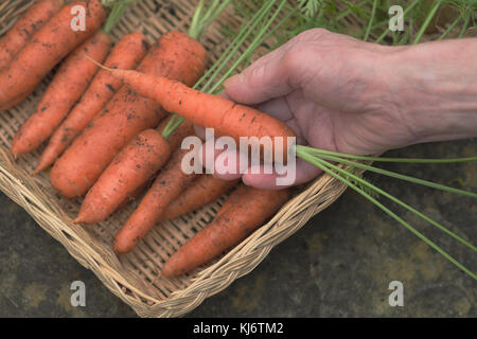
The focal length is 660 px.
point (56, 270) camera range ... 588 millimetres
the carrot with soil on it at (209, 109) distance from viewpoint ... 517 millimetres
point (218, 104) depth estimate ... 516 millimetres
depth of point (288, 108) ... 540 millimetres
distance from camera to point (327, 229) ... 592 millimetres
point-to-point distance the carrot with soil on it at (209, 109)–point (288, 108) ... 68 millimetres
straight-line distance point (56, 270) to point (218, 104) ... 216 millimetres
